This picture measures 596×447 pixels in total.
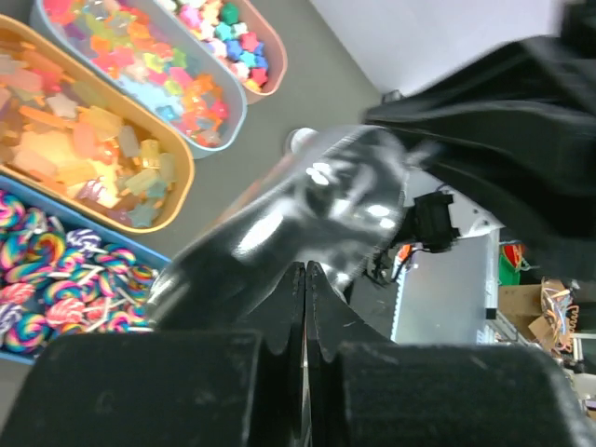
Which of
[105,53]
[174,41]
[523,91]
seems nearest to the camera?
[523,91]

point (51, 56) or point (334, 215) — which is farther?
point (51, 56)

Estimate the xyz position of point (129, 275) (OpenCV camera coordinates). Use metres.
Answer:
(-0.145, 0.043, 0.304)

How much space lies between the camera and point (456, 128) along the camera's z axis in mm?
147

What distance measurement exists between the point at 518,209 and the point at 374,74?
0.645 m

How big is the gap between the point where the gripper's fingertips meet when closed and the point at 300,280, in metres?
0.030

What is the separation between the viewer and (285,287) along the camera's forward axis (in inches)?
4.42

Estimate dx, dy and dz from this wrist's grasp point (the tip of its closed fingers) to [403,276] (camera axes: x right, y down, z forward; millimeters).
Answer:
(181, 75, 507)

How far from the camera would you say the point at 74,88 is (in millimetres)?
293

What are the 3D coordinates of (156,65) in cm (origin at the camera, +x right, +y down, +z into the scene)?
(-14.4, -15.7, 35.7)

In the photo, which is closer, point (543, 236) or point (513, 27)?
point (543, 236)

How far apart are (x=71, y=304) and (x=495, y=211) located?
283 mm

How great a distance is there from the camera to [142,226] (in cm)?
31.7

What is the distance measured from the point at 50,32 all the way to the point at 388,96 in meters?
0.608

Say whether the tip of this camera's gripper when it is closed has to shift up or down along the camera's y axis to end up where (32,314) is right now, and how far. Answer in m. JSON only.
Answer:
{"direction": "down", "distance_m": 0.044}

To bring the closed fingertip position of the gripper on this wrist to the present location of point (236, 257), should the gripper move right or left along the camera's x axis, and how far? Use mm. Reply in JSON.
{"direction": "left", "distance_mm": 24}

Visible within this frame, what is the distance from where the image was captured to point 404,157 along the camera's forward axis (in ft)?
0.534

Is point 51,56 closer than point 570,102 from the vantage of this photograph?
No

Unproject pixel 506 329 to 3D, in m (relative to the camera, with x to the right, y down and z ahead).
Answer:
(0.525, 0.271, 0.930)

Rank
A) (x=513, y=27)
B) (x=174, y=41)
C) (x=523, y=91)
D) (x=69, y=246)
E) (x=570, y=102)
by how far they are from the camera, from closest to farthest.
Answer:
(x=570, y=102) → (x=523, y=91) → (x=69, y=246) → (x=174, y=41) → (x=513, y=27)

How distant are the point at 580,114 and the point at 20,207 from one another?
31.4cm

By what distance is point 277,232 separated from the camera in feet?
0.441

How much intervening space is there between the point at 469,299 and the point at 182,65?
79.2 cm

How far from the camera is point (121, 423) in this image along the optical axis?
30 mm

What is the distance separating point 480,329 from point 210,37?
847 mm

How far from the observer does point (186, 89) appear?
0.379 meters

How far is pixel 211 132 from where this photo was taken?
0.387 metres
